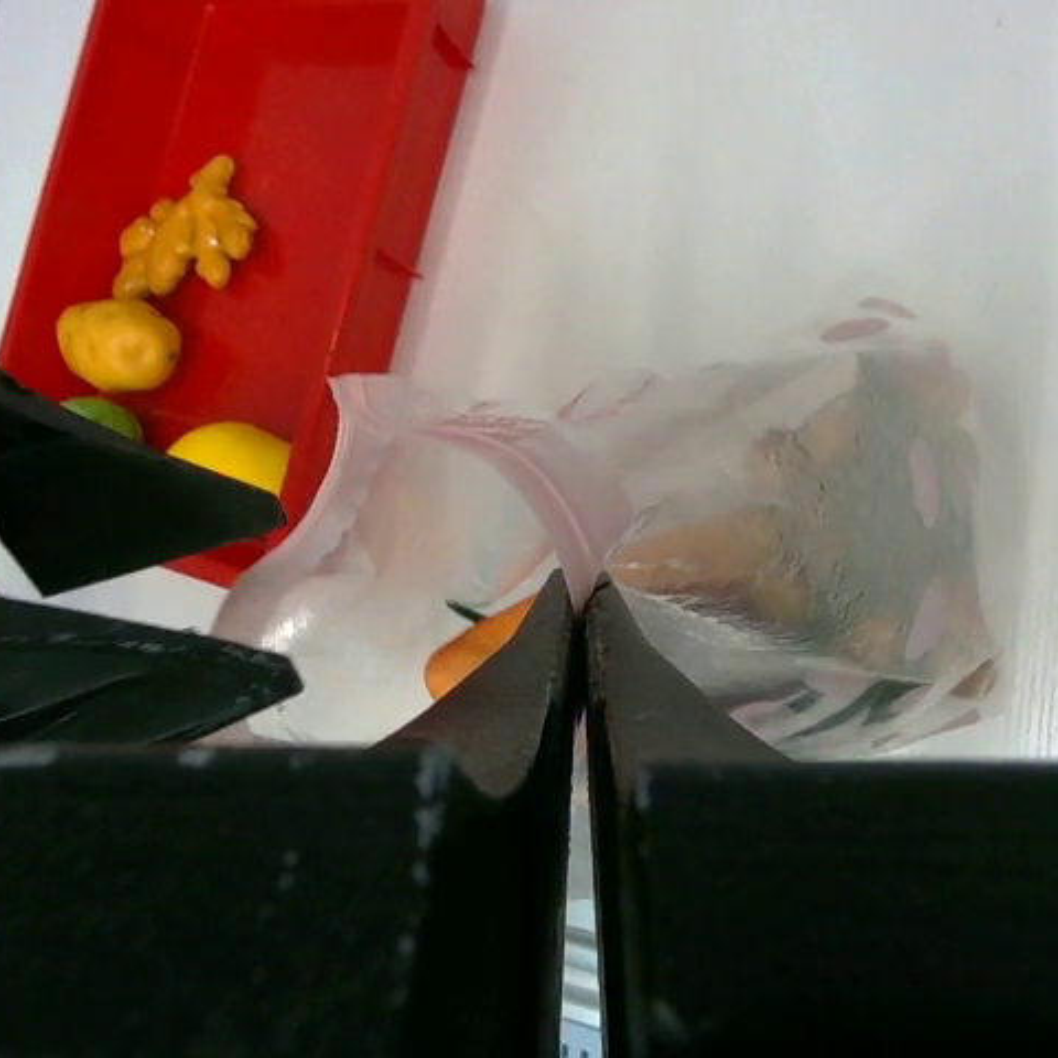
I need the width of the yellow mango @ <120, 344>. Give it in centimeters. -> Approx. 8.3 cm
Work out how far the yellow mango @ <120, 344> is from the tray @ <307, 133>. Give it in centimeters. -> Approx. 20.6 cm
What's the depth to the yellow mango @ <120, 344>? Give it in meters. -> Approx. 0.597 m
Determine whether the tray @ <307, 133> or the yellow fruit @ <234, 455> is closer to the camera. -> The yellow fruit
